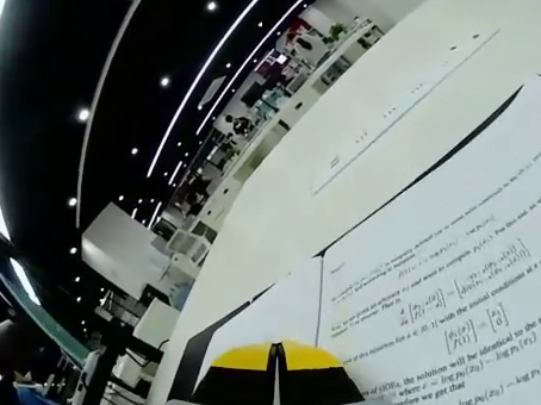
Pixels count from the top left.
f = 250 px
Q1. farther from camera: the point at column 402, row 51 than the point at column 327, row 203?
A1. Yes

Q2. distance from the point at column 462, row 118 to the point at column 154, row 263 (metres)? Number only.
A2. 4.570

Q3. Estimate depth: the point at column 461, row 259. [metres] Number only.
A3. 0.079

Q4. What's the spatial distance between the point at column 402, row 51 and the point at column 393, row 91 (metres)? Number only.
A4. 0.179

Q5. Estimate how far from the lens the point at column 154, row 263 is. [metres] Number only.
A5. 3.996

